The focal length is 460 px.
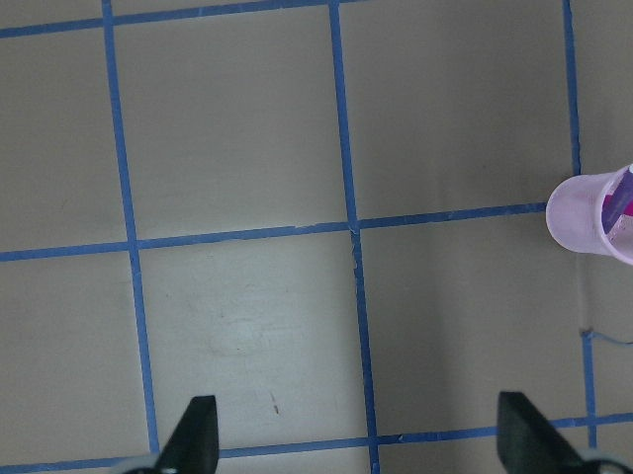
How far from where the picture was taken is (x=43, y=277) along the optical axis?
0.498m

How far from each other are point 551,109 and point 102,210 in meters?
0.491

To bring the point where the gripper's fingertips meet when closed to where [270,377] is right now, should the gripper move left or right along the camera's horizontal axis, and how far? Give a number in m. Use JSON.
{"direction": "left", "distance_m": 0.066}

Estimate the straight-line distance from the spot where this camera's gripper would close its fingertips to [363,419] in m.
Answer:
0.372

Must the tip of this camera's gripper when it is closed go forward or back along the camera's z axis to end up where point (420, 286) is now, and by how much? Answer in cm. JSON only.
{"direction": "forward", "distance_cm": 33.5}

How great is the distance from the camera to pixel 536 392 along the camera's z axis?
49.9 centimetres

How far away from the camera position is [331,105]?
0.487 metres

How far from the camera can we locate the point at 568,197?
1.470 ft

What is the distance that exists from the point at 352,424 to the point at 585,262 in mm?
306

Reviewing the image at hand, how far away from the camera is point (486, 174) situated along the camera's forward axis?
1.603 ft

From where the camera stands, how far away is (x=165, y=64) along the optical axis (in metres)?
0.486

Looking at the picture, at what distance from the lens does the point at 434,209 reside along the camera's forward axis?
1.610 feet

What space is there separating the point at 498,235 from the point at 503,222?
0.048 ft

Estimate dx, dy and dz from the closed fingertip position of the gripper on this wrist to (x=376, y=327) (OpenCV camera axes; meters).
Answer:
(0.050, 0.039, 0.337)

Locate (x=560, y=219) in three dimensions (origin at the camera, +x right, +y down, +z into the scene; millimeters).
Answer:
(241, -19, 458)

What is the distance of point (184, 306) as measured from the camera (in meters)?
0.498

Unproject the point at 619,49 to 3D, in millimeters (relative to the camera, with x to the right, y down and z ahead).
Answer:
(317, -200, 482)

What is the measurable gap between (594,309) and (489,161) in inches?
7.78

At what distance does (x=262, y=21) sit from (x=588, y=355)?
502mm

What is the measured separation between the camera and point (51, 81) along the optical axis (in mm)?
488

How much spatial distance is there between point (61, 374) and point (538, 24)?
2.089 feet

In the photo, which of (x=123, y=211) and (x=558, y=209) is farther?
(x=123, y=211)

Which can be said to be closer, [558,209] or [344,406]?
[558,209]

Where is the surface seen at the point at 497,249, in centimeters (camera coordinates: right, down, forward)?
(19.2, 1.1, 49.2)
